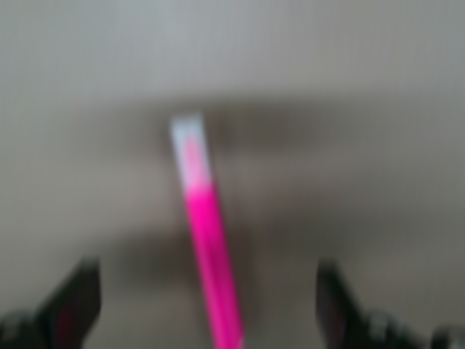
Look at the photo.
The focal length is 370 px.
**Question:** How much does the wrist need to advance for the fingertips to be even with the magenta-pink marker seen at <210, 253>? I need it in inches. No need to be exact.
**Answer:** 1 inch

